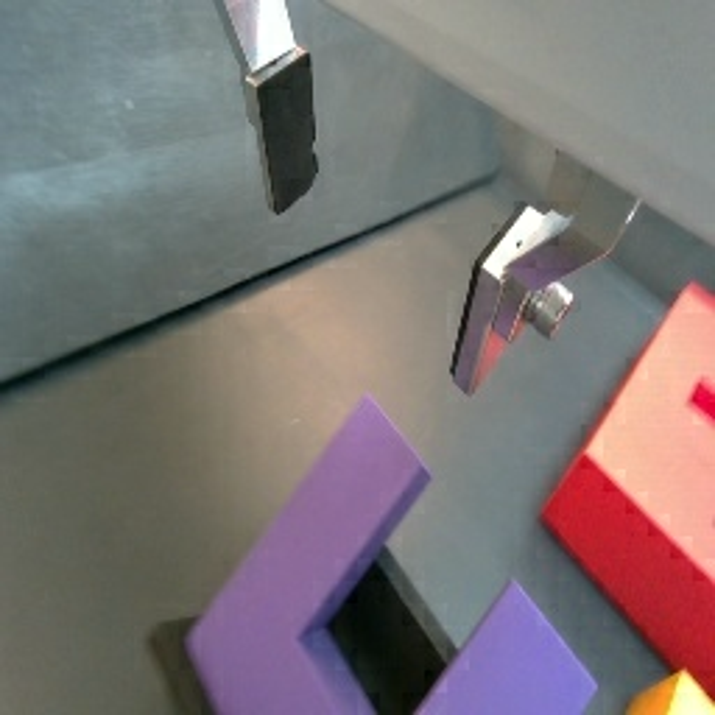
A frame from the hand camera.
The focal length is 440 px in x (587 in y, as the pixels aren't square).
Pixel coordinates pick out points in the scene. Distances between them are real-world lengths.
The segment joining the point at column 266, row 224 and the point at column 492, row 166 has a length of 12.6 in.
The distance of the point at column 107, row 537 from the point at column 99, row 155 is about 6.8 in.
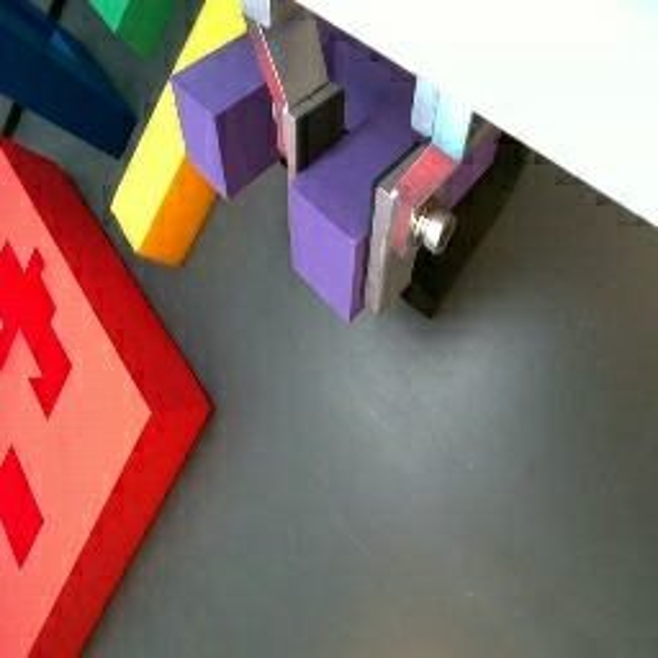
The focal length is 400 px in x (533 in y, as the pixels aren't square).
The segment joining the point at column 404, row 422 and the point at column 304, row 150 has a length of 4.7 in.
The distance of the point at column 618, row 479 from the point at column 88, row 266 is about 12.2 in.
